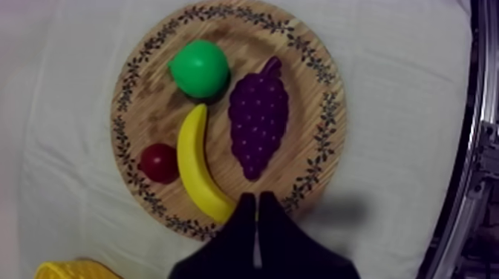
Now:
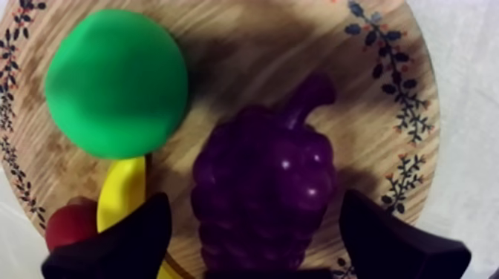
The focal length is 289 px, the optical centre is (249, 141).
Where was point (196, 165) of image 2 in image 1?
[230, 93]
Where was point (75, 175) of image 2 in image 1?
[163, 133]
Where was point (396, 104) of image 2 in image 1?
[314, 70]
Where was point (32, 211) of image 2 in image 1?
[124, 163]
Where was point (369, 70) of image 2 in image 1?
[299, 58]
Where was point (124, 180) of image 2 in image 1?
[197, 118]
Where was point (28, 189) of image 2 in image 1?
[127, 148]
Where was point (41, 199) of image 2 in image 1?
[134, 154]
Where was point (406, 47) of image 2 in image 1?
[313, 46]
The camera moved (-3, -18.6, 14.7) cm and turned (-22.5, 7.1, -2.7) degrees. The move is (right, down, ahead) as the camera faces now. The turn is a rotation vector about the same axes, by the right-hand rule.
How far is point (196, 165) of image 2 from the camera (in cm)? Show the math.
Match in image 1: (230, 93)
Lens distortion: small
Corrected for the turn = (230, 93) rotated by (22.5, -7.1, 2.7) degrees = (193, -43)
Shift in y = -43 - 165 = -208 px
Pixels from centre = -43 - 141 = -184 px
Depth = (focal length × move down - pixels from centre × move ahead) / shift = (289 × (-18.6) - (-184) × 14.7) / (-208) = (-5375.4 - (-2704.8)) / (-208) = -2670.6 / (-208) = 12.8 cm
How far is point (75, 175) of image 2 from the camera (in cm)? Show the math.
Match in image 1: (163, 133)
Lens distortion: too large to triangulate
Depth ≈ 18.4 cm
